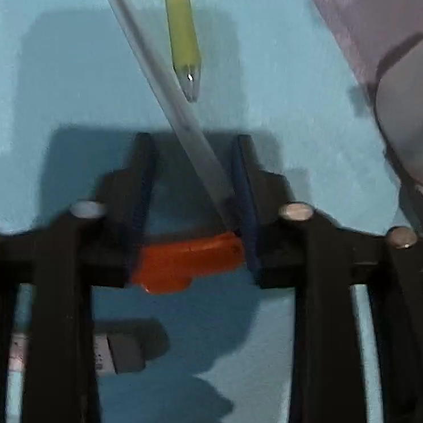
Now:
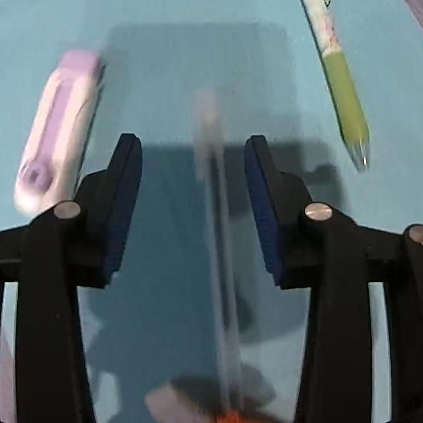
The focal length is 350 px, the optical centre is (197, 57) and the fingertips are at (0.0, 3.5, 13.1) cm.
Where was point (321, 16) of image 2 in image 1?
out of view
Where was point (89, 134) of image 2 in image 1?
out of view
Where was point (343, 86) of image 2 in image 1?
[178, 9]
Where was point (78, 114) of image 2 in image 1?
out of view
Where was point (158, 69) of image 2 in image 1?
out of view
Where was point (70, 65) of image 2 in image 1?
out of view
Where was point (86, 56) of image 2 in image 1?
out of view
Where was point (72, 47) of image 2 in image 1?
out of view
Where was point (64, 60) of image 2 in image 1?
out of view
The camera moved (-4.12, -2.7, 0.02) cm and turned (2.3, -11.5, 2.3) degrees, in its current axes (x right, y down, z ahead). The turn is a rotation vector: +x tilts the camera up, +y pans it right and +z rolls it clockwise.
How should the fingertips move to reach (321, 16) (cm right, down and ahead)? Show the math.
Same point in image 1: out of view, so can't triangulate
Depth by eye ~ 16.5 cm
Right of the camera ~ 6.1 cm
Down from the camera ~ -2.0 cm
Offset = (right, down, depth) - fingertips = (6.1, -2.0, 16.5) - (0.0, 3.5, 13.1) = (6.1, -5.5, 3.4) cm
Between the fingers? no
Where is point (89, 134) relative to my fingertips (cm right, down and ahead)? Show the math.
Same point in image 1: out of view, so can't triangulate
Depth by eye ~ 15.3 cm
Right of the camera ~ -5.0 cm
Down from the camera ~ 3.6 cm
Offset = (right, down, depth) - fingertips = (-5.0, 3.6, 15.3) - (0.0, 3.5, 13.1) = (-5.0, 0.1, 2.2) cm
Between the fingers? no
